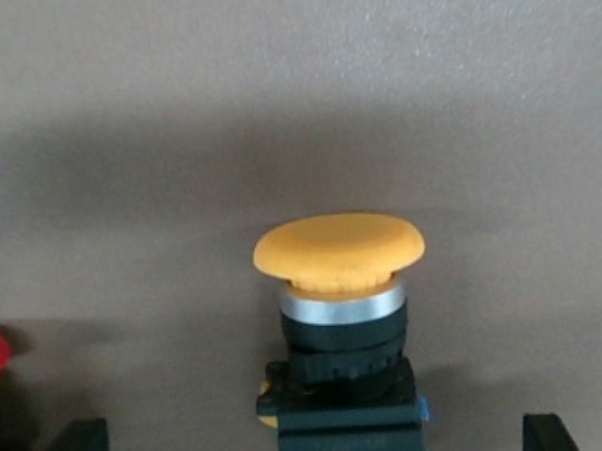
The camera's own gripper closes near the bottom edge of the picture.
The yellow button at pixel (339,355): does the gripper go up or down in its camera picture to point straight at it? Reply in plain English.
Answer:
Up, in the camera frame.
